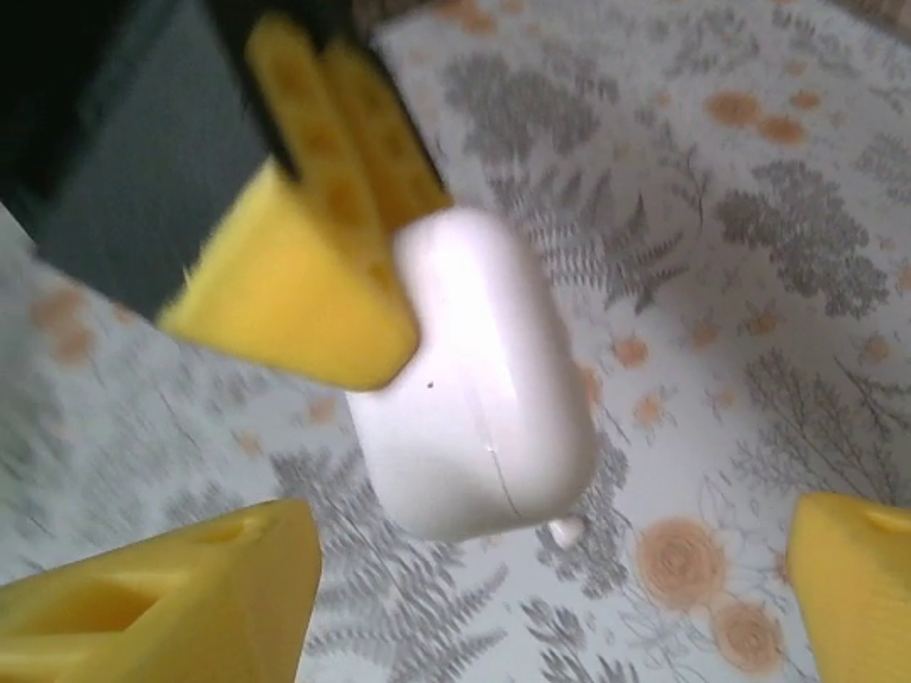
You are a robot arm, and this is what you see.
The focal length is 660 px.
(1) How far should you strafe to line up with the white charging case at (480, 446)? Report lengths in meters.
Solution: left by 0.012 meters
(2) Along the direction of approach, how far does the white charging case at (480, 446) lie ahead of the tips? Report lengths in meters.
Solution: 0.019 meters
